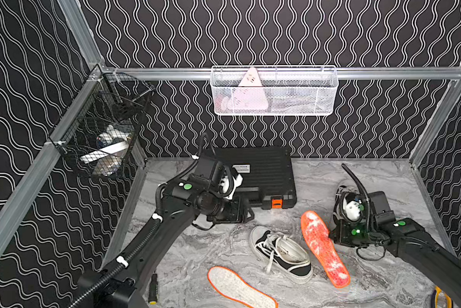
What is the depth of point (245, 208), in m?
0.723
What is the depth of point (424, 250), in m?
0.557
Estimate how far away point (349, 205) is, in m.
0.800
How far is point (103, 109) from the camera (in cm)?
100.2
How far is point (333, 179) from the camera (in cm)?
116.7
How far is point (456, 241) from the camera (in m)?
0.998
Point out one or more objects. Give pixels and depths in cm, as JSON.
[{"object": "white insole orange edge", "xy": [227, 282], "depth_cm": 89.1}, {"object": "white items in black basket", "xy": [112, 144], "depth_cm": 76.3}, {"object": "white wire basket", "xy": [254, 90], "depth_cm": 94.2}, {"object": "yellow black screwdriver", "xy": [153, 281], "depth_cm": 88.4}, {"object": "black wire basket", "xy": [97, 138], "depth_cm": 85.4}, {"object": "pink triangular card", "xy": [256, 99], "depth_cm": 88.9}]
